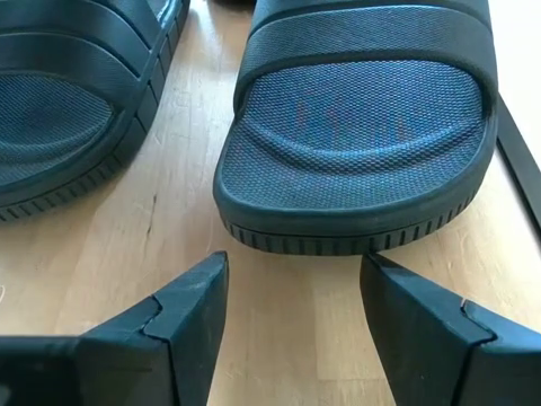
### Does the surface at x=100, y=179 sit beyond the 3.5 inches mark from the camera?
Yes

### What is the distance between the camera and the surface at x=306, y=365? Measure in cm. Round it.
Along the camera's viewing axis, the surface at x=306, y=365 is 12 centimetres out.

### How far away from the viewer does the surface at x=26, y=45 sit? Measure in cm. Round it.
The surface at x=26, y=45 appears at a camera distance of 14 centimetres.

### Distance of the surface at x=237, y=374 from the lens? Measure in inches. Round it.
The surface at x=237, y=374 sits 5 inches from the camera.

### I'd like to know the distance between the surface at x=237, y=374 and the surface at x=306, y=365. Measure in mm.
The Euclidean distance from the surface at x=237, y=374 to the surface at x=306, y=365 measures 22 millimetres.

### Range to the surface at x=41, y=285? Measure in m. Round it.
The surface at x=41, y=285 appears at a camera distance of 0.15 metres.

